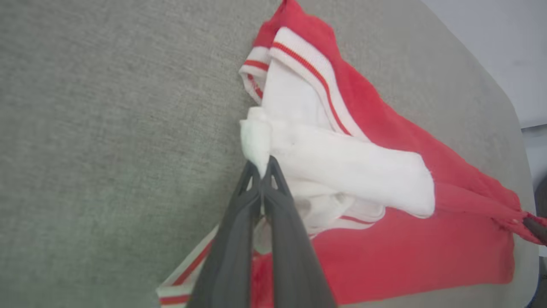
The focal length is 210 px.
quick q: the point at (134, 161) farther from cam than the point at (262, 13)? Reply YES or NO. -> NO
camera to the point at (130, 27) distance pls
(in m) -> 0.114
how much further is the point at (474, 77) than the point at (196, 245) from the cam
(in m) -> 0.215
Using depth, how far is the point at (474, 77) from the point at (185, 125)? (in m) -> 0.447
The point at (484, 99) — depth? (in m) -> 0.327
